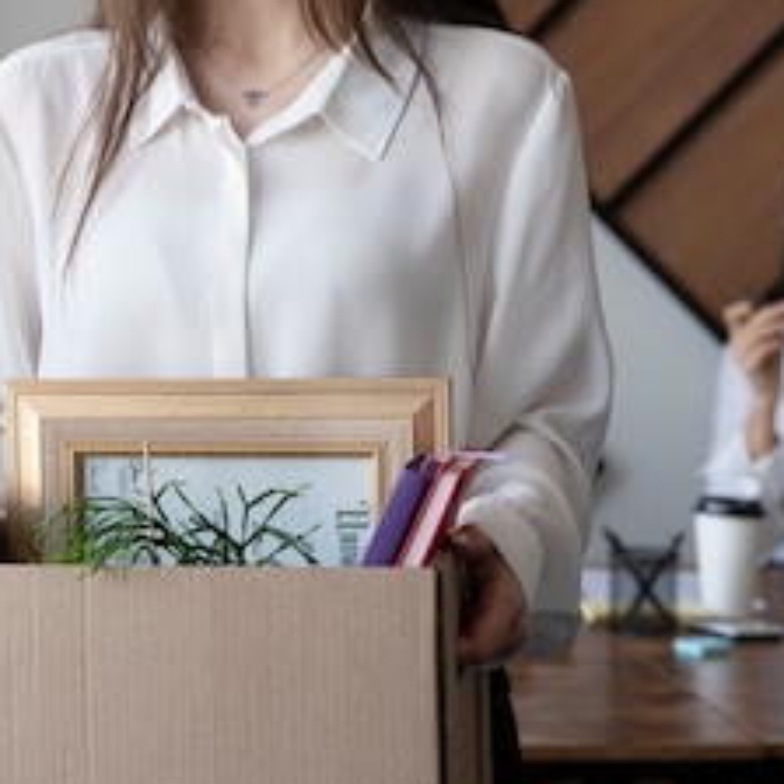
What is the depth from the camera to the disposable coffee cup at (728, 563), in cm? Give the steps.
Opposite edges: (728, 494), (728, 618)
Actual size across the view ~ 15.2 cm
Size in the image = 618 - 494 = 124 px
Focal length ~ 2670 px
Depth = focal length * actual size / size in the image = 2670 * 15.2 / 124 = 327.3 cm
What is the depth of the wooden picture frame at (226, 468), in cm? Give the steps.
Opposite edges: (3, 443), (451, 443)
Actual size across the view ~ 26.0 cm
Size in the image = 451 - 3 = 448 px
Depth = focal length * actual size / size in the image = 2670 * 26.0 / 448 = 155.0 cm
